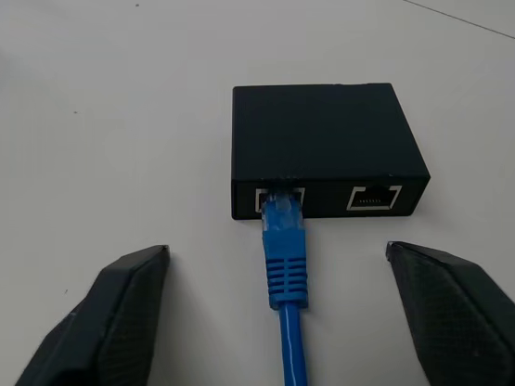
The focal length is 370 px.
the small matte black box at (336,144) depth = 10.4cm.
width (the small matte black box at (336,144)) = 5.2cm.
